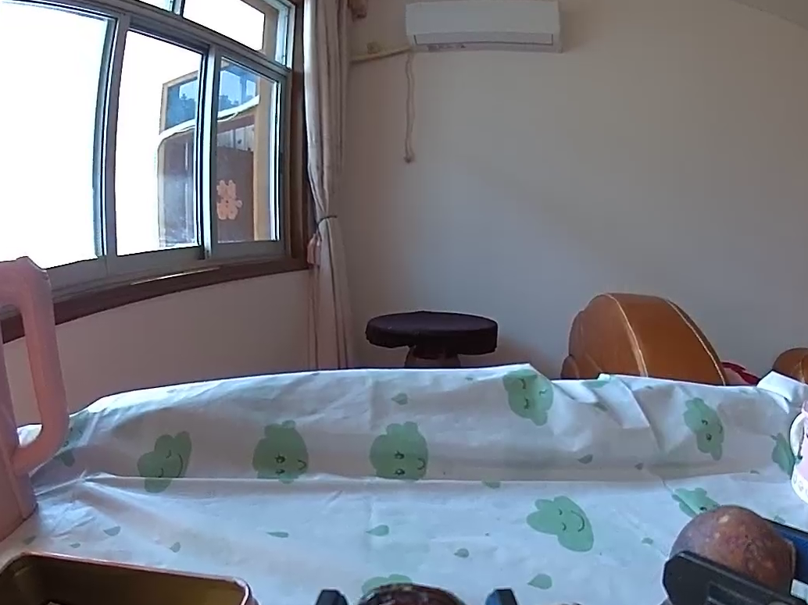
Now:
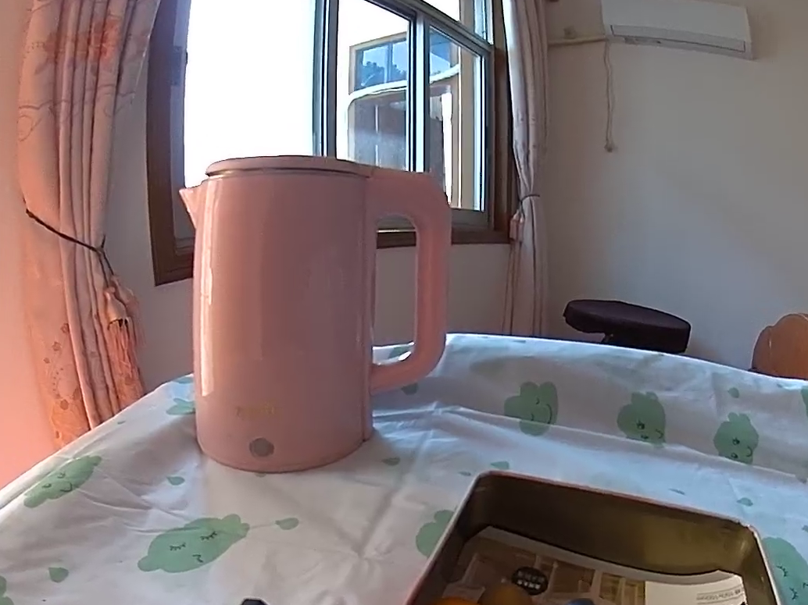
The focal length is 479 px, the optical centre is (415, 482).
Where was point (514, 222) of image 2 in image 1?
[311, 247]
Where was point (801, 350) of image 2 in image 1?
[608, 331]
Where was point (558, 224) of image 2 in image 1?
[359, 243]
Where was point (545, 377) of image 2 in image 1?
[179, 427]
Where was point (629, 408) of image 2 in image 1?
[265, 443]
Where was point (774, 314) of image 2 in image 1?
[588, 299]
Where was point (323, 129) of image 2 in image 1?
[101, 182]
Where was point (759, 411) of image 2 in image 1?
[435, 413]
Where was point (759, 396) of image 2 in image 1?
[436, 397]
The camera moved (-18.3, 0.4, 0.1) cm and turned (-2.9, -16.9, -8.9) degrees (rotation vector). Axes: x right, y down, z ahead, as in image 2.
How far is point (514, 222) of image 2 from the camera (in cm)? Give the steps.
Match in image 1: (311, 247)
Lens distortion: too large to triangulate
Depth by eye ~ 204.4 cm
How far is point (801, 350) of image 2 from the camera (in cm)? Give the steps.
Match in image 1: (608, 331)
Lens distortion: too large to triangulate
Depth by eye ~ 115.9 cm
